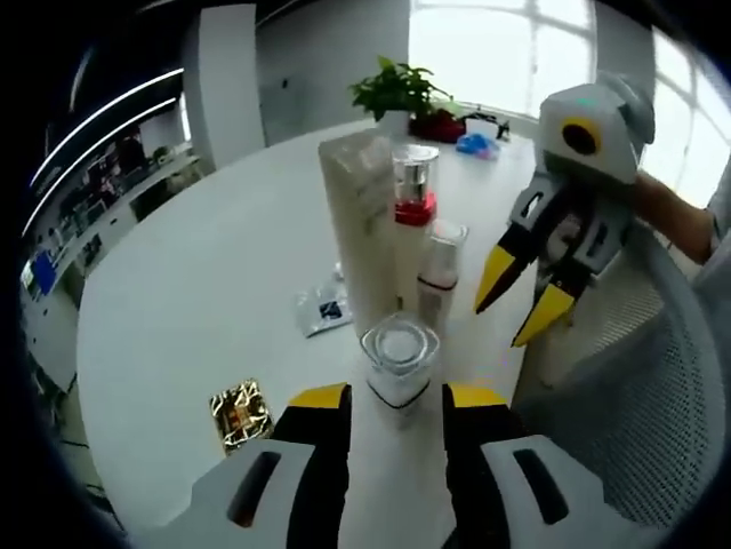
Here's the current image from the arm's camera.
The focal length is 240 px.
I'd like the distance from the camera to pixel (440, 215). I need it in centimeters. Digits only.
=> 40.0
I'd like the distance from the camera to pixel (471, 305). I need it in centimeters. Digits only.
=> 26.1
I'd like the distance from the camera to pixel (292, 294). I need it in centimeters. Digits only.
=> 27.6
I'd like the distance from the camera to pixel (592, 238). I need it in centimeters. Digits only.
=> 11.3
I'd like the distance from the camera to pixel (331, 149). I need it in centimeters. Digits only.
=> 8.5
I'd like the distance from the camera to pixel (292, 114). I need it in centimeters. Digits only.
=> 226.6
